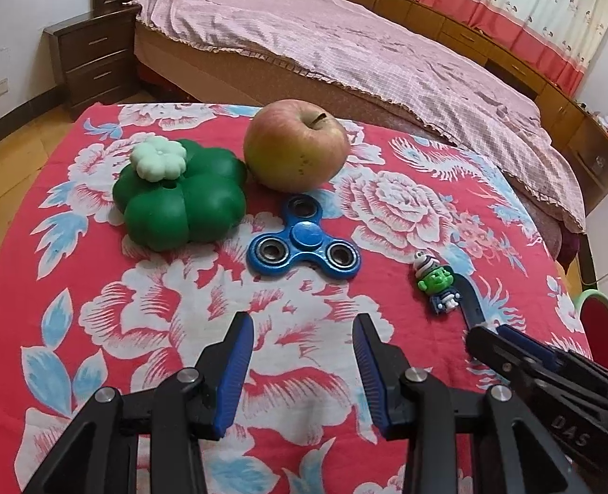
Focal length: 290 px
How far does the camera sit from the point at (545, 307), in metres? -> 0.216
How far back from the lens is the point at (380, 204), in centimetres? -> 23.9
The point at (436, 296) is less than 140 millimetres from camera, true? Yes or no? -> no
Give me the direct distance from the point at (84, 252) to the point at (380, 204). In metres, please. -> 0.230
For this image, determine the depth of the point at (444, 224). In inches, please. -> 9.7
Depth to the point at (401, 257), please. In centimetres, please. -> 20.8
